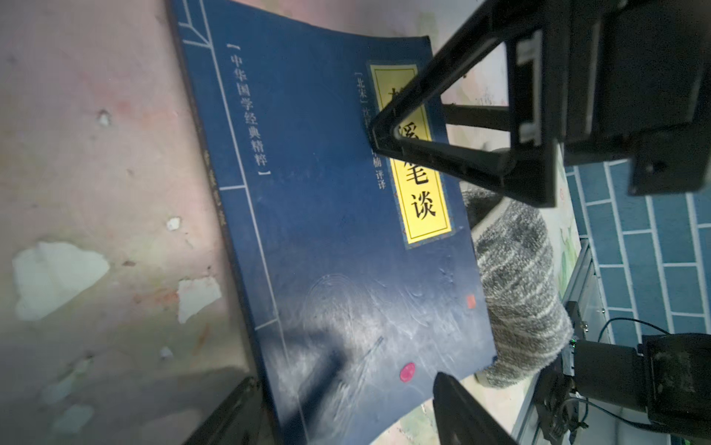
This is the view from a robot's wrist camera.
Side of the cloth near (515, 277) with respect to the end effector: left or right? right
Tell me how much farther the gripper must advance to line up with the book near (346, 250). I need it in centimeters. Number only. 3.9
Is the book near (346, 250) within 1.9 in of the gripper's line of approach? Yes
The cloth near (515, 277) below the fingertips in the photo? No
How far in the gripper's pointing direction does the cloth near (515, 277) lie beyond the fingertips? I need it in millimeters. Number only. 74
